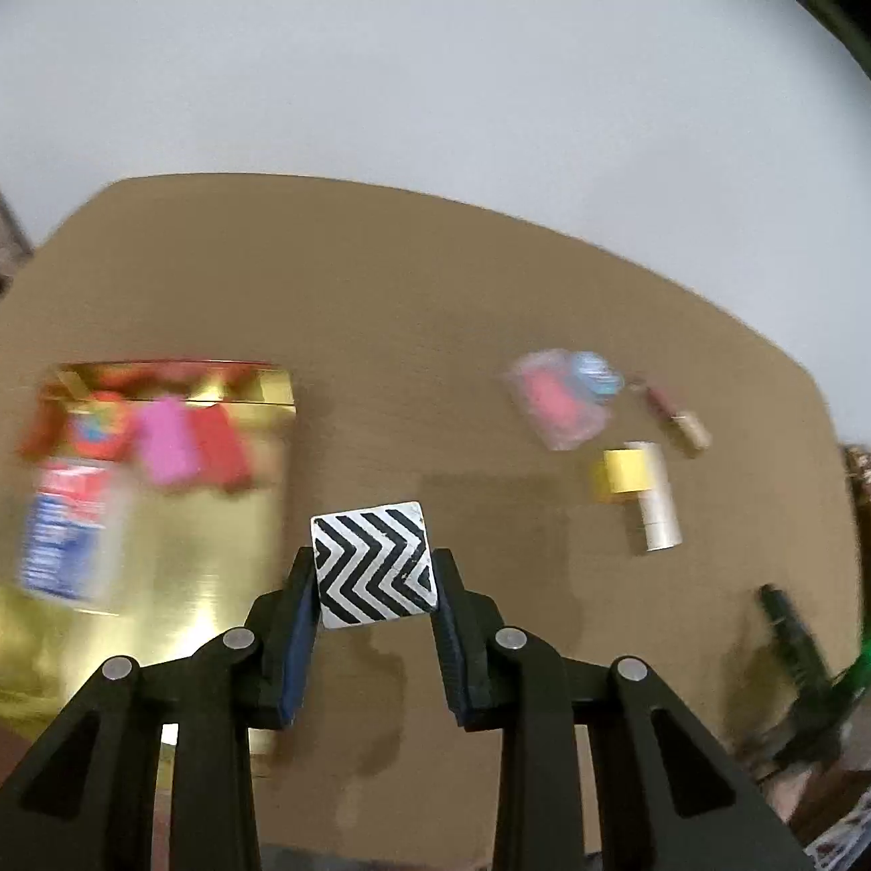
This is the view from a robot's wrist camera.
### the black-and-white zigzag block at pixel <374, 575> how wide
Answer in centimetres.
I'd say 3.0 centimetres.

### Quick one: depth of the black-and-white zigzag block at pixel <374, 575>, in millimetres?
Estimated at 103 millimetres.

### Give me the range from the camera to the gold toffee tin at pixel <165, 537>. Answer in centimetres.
Close to 22.4 centimetres.

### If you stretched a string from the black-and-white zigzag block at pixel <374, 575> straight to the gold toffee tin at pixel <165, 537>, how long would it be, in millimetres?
The distance is about 176 millimetres.

